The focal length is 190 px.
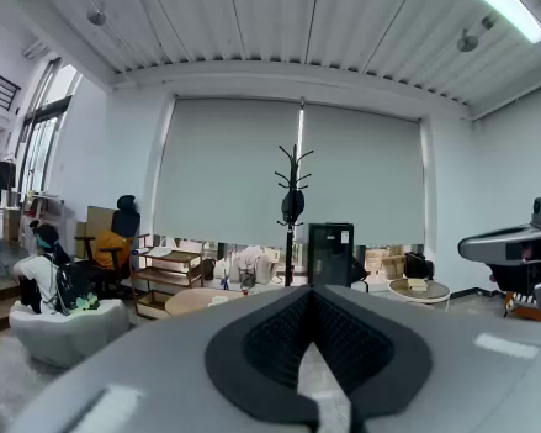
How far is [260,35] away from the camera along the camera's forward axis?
1.490 m

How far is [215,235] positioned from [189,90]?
1922mm

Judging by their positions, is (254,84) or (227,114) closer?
(254,84)

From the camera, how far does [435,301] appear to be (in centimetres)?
112.2

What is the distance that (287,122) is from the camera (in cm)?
213.9

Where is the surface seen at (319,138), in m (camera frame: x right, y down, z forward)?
(0.578, -0.955, 2.094)

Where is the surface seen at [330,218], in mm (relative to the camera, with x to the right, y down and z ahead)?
(692, 36, 2079)

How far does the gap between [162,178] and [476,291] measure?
184.59 inches

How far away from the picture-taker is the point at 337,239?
1.486 m

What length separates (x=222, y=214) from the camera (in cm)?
221.5

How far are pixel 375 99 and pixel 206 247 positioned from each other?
9.958ft

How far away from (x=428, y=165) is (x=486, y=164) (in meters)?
1.125

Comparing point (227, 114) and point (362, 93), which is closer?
point (362, 93)

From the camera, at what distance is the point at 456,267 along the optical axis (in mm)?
1691

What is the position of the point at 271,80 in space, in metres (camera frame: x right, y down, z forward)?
(-0.055, -1.623, 1.934)

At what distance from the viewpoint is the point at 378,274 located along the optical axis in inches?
76.82

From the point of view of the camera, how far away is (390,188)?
200.5 centimetres

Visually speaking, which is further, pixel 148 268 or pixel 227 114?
pixel 227 114

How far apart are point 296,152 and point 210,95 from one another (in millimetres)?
1596

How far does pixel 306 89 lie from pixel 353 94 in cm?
60.4

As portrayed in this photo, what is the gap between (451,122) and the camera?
66.68 inches
